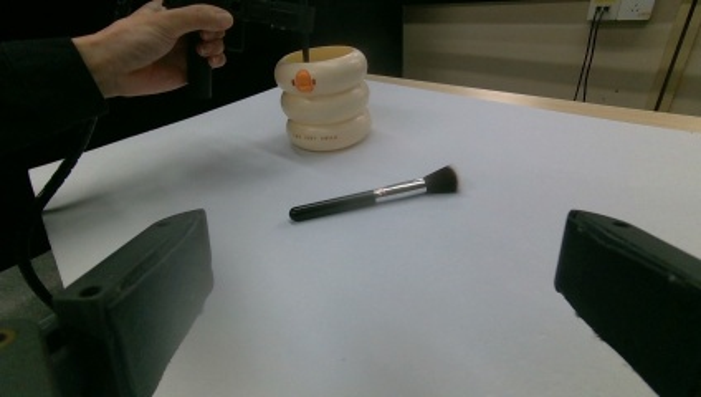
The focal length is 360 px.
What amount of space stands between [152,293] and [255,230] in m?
0.242

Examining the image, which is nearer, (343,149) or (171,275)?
(171,275)

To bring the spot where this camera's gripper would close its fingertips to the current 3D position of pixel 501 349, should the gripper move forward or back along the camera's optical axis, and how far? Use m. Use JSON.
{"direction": "forward", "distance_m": 0.074}

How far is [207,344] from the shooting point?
21.2cm

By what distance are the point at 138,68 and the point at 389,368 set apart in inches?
13.40

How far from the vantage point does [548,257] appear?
9.30 inches

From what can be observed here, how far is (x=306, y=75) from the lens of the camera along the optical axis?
357mm

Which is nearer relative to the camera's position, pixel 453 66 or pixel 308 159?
pixel 308 159

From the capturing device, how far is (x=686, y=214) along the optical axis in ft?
0.832

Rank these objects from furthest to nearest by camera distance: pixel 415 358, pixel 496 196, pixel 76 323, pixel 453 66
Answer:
pixel 453 66
pixel 496 196
pixel 415 358
pixel 76 323

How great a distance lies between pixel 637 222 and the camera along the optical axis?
253 millimetres

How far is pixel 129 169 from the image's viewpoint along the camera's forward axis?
1.457 feet

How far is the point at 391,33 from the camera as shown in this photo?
4.772 feet

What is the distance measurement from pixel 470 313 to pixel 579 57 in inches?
57.51

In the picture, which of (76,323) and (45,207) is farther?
(45,207)

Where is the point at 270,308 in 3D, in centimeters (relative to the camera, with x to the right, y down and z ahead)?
(-5.1, 7.1, 23.0)

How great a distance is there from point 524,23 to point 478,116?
3.985 ft

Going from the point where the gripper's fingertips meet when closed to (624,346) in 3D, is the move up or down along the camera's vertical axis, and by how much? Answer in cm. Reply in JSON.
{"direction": "down", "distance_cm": 2.4}

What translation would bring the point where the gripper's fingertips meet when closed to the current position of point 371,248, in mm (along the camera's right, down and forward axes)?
(7, 31, 153)

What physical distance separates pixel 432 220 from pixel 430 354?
11.7cm

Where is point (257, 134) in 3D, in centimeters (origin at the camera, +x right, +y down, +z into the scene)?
(-12.6, -8.6, 48.9)

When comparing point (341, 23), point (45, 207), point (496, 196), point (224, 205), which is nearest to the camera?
point (496, 196)

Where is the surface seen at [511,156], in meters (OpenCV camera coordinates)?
(0.160, -0.041, 0.355)

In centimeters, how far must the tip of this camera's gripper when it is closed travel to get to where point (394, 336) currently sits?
11.5

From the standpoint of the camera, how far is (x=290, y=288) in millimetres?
242

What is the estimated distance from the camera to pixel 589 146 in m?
0.353

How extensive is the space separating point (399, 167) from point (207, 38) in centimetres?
22.5
